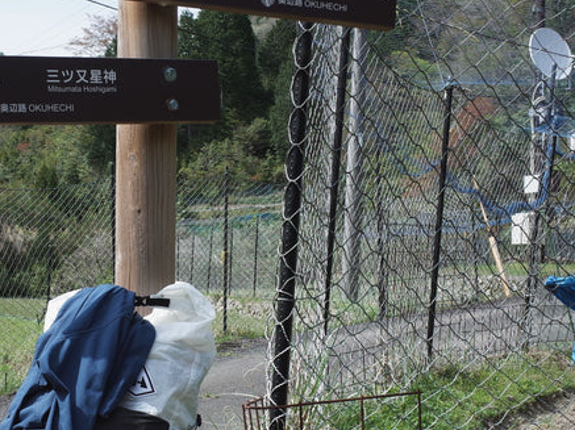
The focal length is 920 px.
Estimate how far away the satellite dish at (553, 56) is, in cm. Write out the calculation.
Edges: (550, 28), (550, 79)
Physical size ≈ 23.7 cm
Size in the image = 79 − 28 = 51 px
Distance = focal length × physical size ÷ size in the image = 920 × 23.7 ÷ 51 = 427.5 cm
